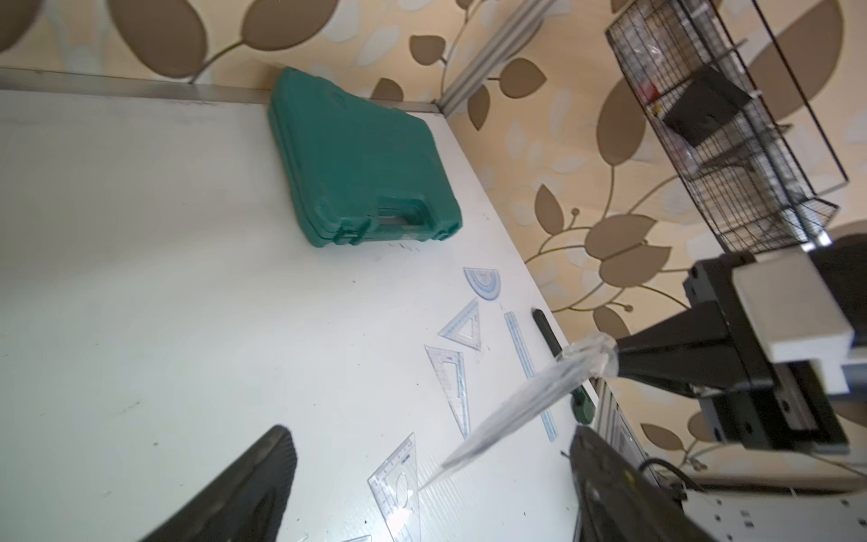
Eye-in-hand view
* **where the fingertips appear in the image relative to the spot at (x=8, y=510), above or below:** above
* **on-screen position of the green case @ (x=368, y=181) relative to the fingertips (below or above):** above
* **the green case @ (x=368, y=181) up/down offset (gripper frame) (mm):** up by 14
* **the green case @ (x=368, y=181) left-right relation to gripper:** left
